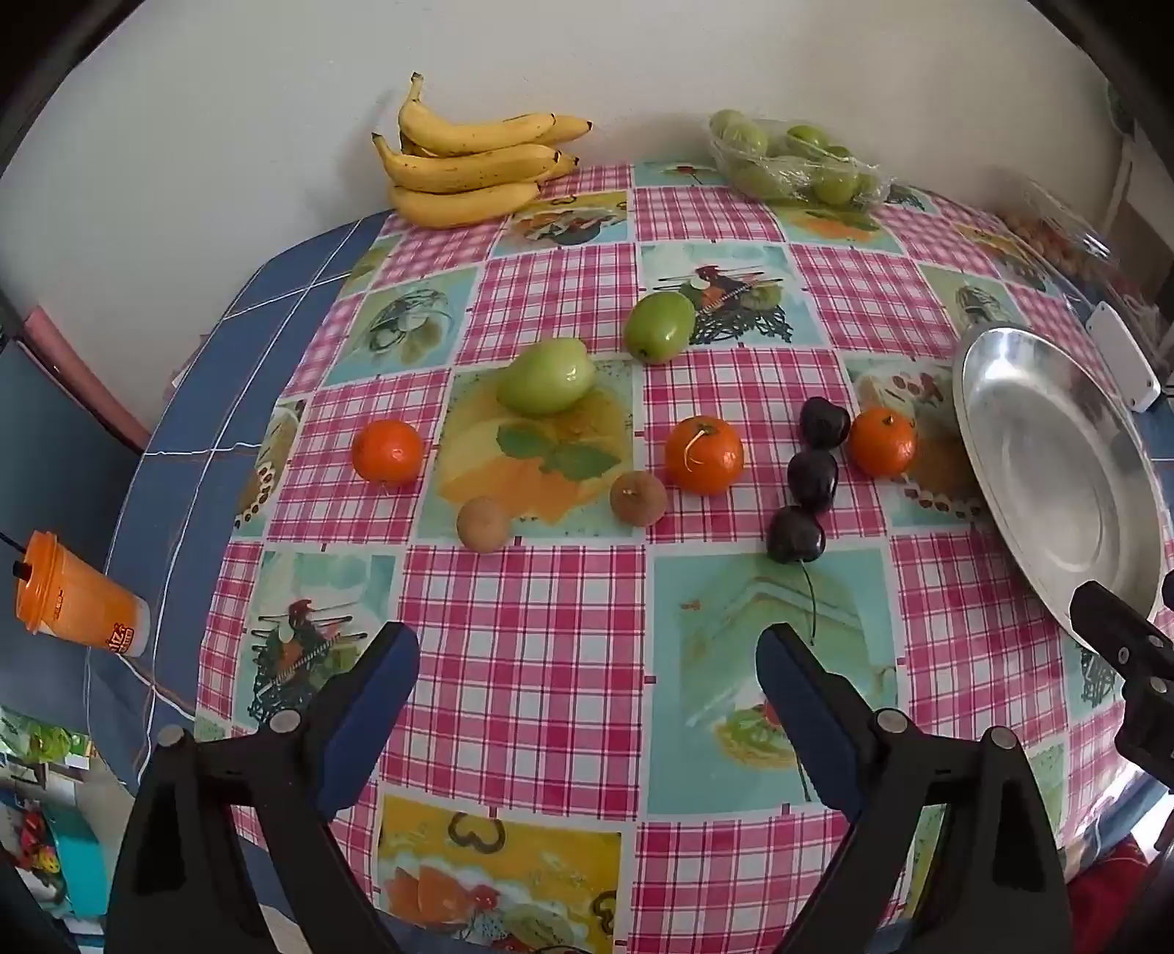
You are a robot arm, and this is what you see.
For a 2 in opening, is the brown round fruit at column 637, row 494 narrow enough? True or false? True.
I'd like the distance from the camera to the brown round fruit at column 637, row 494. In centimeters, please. 19.4 cm.
